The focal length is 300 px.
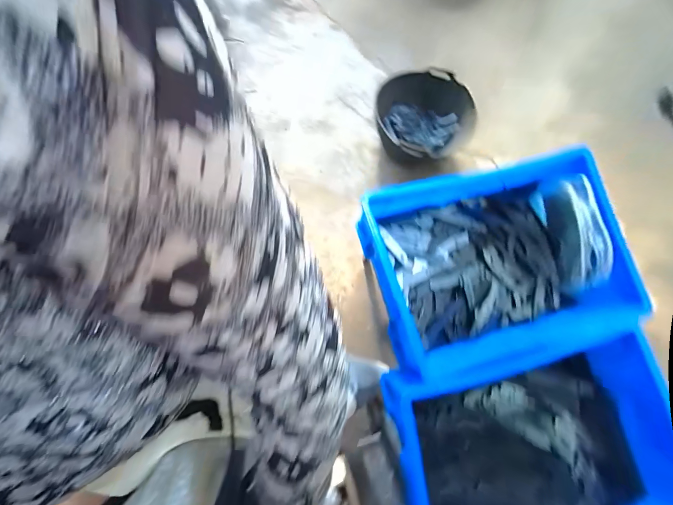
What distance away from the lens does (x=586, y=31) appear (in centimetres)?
147.8

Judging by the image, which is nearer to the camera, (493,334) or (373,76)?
(493,334)

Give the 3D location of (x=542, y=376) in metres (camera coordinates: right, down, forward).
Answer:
(0.350, 0.212, 0.507)

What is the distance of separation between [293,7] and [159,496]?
2.02 meters

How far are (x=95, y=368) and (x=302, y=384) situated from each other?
0.344 feet

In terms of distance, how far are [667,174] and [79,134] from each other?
83.03 inches

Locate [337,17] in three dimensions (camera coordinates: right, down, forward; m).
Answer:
(0.002, -1.313, 1.667)

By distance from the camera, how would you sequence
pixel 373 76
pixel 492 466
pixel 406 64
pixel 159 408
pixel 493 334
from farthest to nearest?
pixel 406 64, pixel 373 76, pixel 493 334, pixel 492 466, pixel 159 408

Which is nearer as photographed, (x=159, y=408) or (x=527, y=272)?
(x=159, y=408)

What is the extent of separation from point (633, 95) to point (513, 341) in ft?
5.77

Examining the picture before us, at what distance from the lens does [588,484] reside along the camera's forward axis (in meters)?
0.47

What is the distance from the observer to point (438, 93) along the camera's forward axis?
1.27 m

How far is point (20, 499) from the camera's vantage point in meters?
0.16

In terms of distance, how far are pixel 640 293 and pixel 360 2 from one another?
1.87m

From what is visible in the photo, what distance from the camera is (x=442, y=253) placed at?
53.6 cm

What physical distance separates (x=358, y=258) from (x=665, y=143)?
5.092 ft

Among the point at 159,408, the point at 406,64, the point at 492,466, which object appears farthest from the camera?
the point at 406,64

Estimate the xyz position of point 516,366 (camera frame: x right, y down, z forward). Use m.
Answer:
(0.267, 0.170, 0.443)

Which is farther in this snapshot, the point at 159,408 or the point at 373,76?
the point at 373,76

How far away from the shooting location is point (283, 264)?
0.440 ft

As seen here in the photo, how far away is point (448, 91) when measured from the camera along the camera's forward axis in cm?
125.5

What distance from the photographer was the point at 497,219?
55.5cm

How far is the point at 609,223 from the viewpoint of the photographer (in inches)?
20.15
